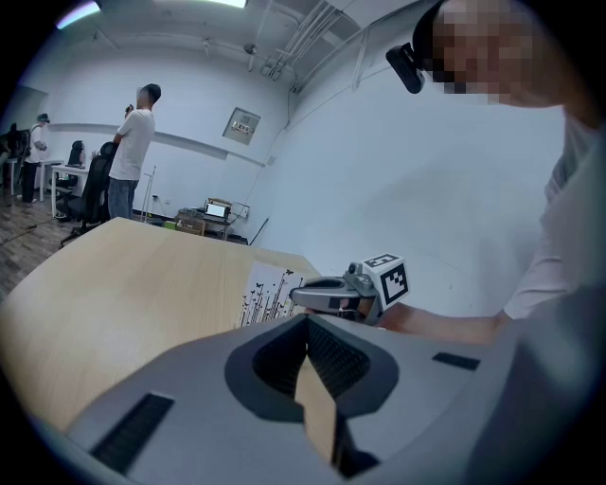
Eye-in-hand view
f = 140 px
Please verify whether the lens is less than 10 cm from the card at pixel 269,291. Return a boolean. False
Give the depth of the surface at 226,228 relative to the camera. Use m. Roughly 2.07 m.
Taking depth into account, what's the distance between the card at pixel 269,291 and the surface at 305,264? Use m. Roughly 0.60 m.
